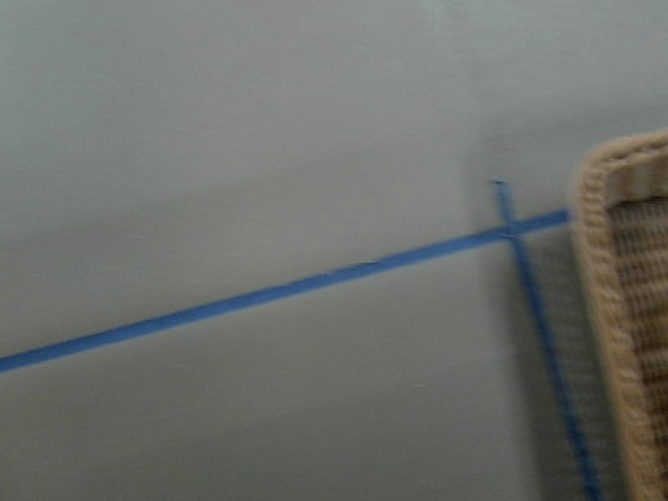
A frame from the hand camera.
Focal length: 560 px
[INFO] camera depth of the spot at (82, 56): 38.8 cm
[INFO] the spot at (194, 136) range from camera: 38.7 cm
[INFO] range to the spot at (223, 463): 37.5 cm
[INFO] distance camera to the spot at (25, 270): 37.8 cm
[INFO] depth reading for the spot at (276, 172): 38.7 cm
